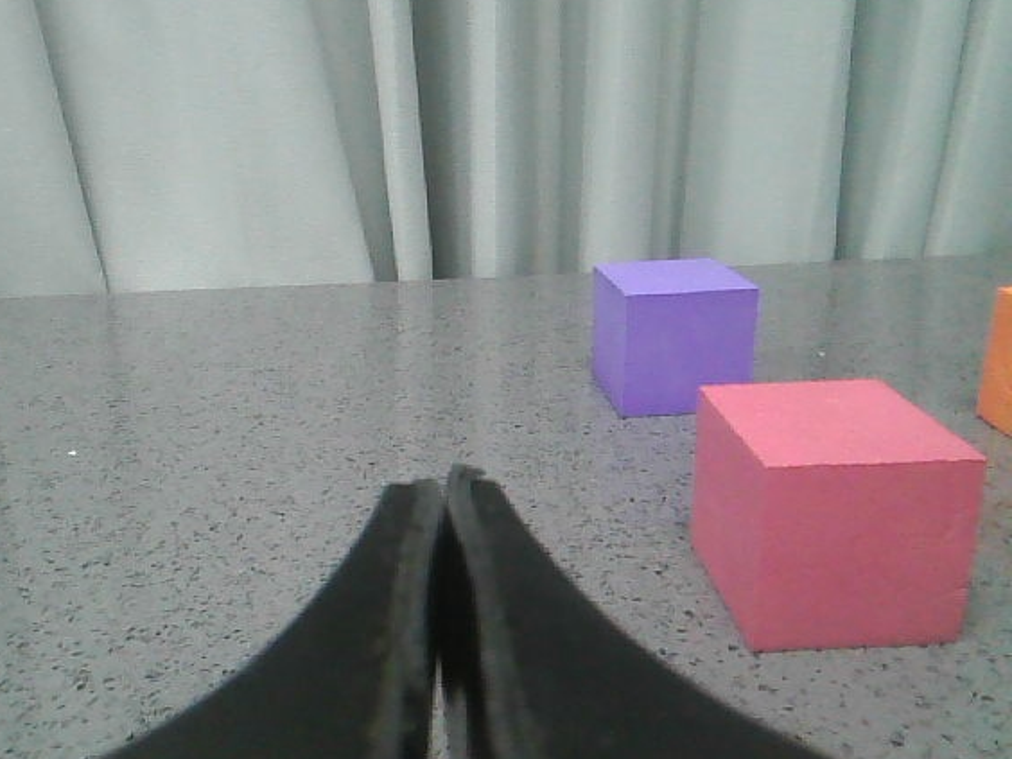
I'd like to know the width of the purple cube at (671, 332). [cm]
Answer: 7.8
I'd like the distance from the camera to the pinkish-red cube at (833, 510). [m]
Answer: 0.237
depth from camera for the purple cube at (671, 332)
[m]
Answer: 0.396
